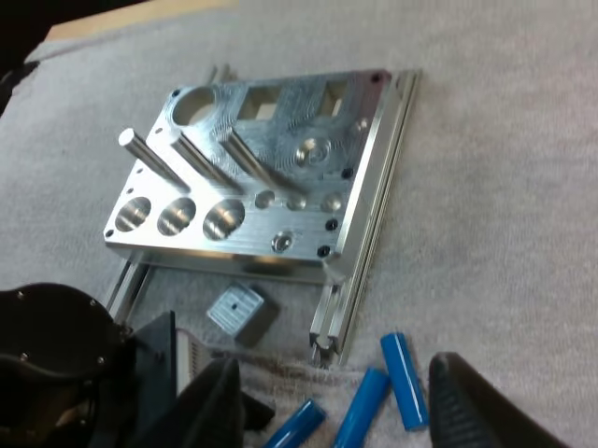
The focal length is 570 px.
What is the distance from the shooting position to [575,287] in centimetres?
38.8

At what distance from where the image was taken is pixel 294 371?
0.443 metres

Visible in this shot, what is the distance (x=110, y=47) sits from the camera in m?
0.811

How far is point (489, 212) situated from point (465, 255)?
1.57 inches

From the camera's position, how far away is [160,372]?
0.964 ft

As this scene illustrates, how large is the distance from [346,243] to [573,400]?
0.179 m

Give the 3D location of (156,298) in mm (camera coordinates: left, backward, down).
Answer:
(142, -543, 62)

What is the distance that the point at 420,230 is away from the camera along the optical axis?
46.0cm

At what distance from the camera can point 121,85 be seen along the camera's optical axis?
2.464 feet

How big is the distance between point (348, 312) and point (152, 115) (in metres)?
0.393

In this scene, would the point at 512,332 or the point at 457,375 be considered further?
the point at 512,332

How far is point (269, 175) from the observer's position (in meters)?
0.478

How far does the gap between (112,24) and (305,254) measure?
0.595 m

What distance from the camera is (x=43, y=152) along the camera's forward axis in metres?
0.750

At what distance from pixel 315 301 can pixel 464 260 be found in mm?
123

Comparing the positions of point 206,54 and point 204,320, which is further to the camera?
point 206,54

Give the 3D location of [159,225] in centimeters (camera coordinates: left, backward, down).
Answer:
(13.0, -50.6, -0.7)

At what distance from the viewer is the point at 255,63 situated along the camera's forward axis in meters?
0.656

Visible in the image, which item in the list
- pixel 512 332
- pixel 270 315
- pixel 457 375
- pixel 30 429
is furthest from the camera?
pixel 270 315

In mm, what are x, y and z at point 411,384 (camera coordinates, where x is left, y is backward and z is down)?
(-71, -387, 102)

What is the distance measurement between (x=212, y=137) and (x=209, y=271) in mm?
125

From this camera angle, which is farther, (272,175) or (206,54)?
(206,54)

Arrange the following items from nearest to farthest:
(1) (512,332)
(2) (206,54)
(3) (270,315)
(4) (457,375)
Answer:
(4) (457,375), (1) (512,332), (3) (270,315), (2) (206,54)
